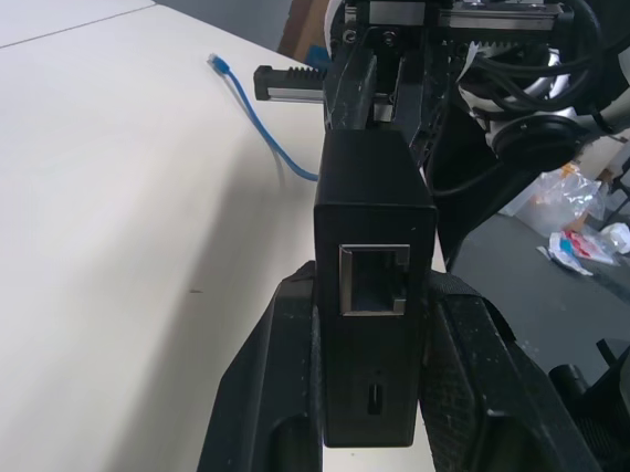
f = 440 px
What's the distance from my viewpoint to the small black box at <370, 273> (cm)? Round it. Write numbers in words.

eight centimetres

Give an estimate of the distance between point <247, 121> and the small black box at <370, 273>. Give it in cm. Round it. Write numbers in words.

thirty-five centimetres

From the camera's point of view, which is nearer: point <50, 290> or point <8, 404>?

point <8, 404>

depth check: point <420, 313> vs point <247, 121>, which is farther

point <247, 121>

